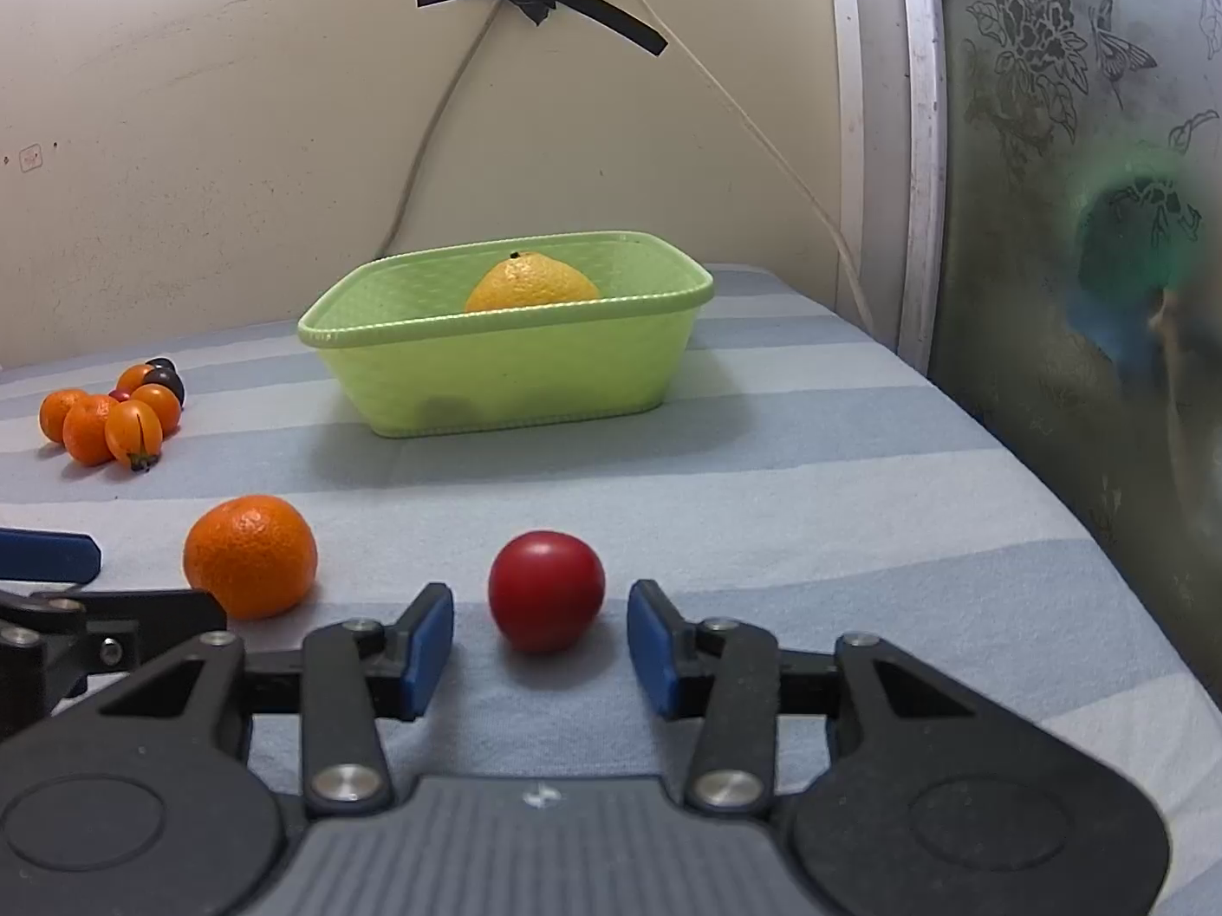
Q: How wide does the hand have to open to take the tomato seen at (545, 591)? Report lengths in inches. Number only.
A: 1.0
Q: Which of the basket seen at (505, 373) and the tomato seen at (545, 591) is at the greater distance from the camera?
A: basket
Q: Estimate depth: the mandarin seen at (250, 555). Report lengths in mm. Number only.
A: 163
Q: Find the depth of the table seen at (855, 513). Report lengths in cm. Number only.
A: 19.1
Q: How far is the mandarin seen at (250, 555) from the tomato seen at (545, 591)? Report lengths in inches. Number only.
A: 3.4
